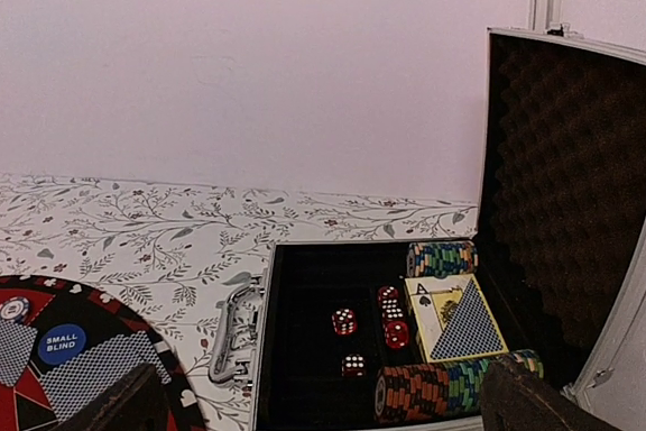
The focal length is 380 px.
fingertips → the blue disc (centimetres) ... 28.5
